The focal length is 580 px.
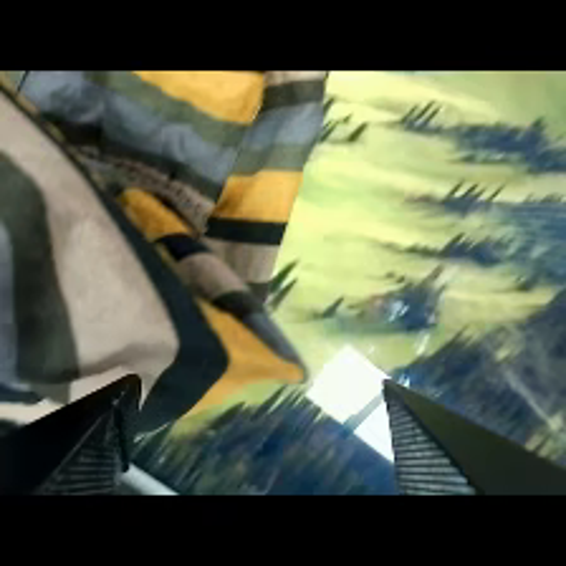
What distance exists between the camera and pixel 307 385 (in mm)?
418

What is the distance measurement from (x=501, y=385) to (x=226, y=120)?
277mm

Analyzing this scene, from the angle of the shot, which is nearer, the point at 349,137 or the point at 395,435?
the point at 395,435

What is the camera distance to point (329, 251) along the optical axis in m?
0.395

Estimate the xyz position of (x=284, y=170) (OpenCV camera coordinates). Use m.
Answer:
(0.025, -0.094, 0.378)

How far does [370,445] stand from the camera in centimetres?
43.4

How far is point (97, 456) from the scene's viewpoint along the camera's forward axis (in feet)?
0.448

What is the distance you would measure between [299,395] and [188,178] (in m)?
0.171

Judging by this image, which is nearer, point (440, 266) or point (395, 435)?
point (395, 435)

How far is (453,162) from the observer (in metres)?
0.391

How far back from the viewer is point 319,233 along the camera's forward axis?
1.283 ft

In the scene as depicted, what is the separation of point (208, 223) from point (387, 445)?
0.213 metres

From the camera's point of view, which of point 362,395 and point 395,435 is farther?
point 362,395

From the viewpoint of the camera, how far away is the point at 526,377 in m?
0.433

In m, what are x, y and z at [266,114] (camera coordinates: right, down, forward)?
(0.013, -0.127, 0.367)

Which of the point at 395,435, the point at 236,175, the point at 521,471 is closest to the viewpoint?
the point at 521,471

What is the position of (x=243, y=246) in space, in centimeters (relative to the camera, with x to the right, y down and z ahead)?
(-0.2, -4.6, 38.9)

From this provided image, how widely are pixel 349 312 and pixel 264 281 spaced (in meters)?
0.065

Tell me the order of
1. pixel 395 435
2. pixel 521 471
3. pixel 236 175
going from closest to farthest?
pixel 521 471 < pixel 395 435 < pixel 236 175

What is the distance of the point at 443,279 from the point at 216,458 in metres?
0.208

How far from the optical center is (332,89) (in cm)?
37.2

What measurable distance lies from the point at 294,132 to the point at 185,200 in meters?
0.082

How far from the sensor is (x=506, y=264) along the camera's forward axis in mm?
411
